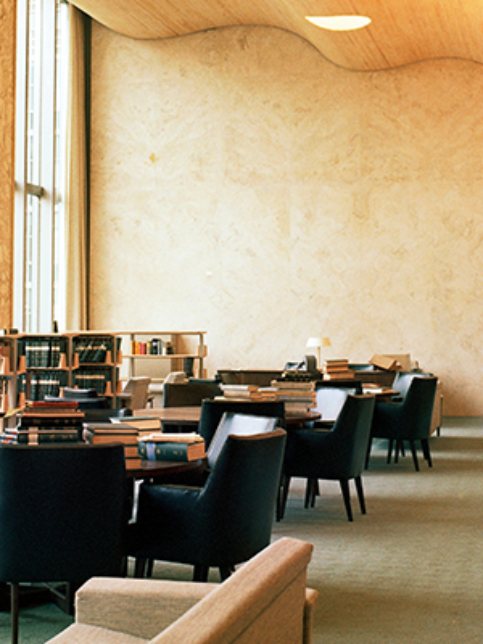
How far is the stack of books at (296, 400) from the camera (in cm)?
657.4
